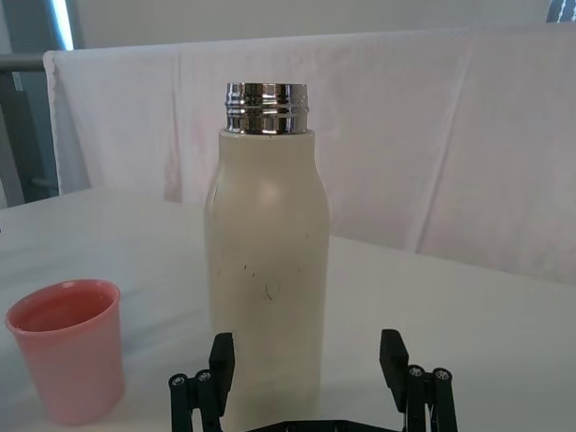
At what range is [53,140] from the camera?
0.962m

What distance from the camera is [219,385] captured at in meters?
0.147

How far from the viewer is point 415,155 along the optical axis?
564 mm

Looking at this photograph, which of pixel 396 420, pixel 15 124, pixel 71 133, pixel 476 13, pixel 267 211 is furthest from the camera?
pixel 15 124

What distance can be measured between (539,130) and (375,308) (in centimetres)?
32.4

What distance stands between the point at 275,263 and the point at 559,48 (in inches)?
19.80

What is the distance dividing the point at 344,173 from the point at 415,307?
288 millimetres

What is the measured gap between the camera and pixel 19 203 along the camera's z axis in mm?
1238

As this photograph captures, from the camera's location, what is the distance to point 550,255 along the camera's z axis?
0.503 meters

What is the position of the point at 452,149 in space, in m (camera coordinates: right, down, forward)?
(0.240, -0.098, 0.536)

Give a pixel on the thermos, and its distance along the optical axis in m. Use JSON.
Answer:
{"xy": [266, 265], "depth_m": 0.147}

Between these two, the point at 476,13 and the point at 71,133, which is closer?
the point at 476,13

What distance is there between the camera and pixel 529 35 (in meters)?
0.460

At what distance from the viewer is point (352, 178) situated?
2.056ft

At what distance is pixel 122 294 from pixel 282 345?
0.331 metres

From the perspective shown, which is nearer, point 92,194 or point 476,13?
point 476,13

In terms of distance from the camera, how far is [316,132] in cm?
63.8

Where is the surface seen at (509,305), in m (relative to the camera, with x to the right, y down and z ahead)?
(0.251, 0.101, 0.410)
